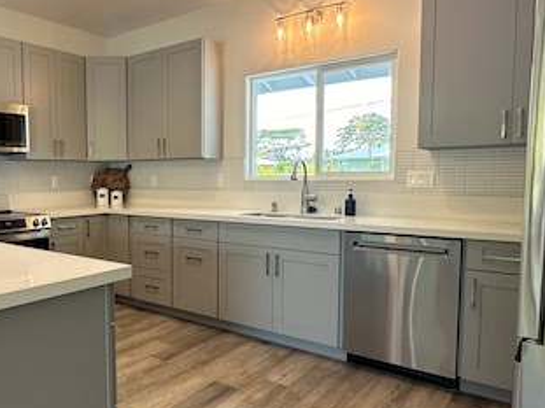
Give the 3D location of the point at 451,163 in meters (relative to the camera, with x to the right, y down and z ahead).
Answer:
(1.06, -0.25, 3.22)

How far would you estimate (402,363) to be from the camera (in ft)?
9.39

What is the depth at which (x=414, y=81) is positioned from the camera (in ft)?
10.9

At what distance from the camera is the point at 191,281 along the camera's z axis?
3.53 meters

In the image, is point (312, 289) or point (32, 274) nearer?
point (32, 274)

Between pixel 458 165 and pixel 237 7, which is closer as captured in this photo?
pixel 458 165

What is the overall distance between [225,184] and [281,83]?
3.24ft

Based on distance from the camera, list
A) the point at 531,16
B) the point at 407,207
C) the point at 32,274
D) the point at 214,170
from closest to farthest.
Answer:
the point at 32,274
the point at 531,16
the point at 407,207
the point at 214,170

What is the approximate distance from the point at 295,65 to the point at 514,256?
2.02 metres

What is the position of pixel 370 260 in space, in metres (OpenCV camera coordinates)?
(0.53, 0.34, 2.91)

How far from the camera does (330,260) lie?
304 centimetres

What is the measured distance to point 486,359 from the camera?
8.78 ft

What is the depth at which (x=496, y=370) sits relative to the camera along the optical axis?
2650mm

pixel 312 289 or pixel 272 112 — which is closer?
pixel 312 289

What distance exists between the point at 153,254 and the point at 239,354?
121 centimetres

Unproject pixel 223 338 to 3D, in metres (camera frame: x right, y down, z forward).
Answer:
(-0.40, 1.00, 3.31)

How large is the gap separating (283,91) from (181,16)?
52.1 inches

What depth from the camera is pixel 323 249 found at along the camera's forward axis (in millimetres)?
3055

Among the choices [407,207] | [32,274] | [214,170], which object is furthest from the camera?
[214,170]

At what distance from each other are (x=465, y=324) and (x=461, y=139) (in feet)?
3.42

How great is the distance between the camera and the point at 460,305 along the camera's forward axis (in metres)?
2.72

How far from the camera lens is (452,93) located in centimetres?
294

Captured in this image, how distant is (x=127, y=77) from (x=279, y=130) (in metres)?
1.59
